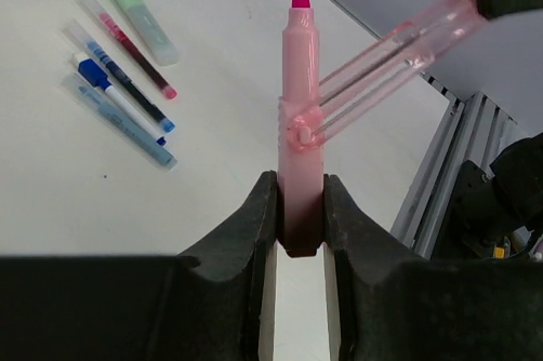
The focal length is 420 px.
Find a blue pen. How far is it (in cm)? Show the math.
Position in the image: (77, 31)
Opposite edges: (70, 23), (172, 130)
Apparent size = √((172 − 70)² + (130 − 23)²) = 148 px
Actual size ≈ 14.1 cm
Distance from the camera = focal length × actual size ÷ apparent size = 420 × 14.1 ÷ 148 = 40.0 cm
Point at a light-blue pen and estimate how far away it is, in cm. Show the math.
Position in the image: (75, 82)
Opposite edges: (67, 78), (173, 166)
Apparent size = √((173 − 67)² + (166 − 78)²) = 138 px
Actual size ≈ 12.1 cm
Distance from the camera = focal length × actual size ÷ apparent size = 420 × 12.1 ÷ 138 = 36.8 cm
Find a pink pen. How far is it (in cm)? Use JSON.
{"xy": [301, 169], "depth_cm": 11.9}
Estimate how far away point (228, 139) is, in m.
0.41
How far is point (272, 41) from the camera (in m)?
0.54
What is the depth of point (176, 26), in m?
0.47
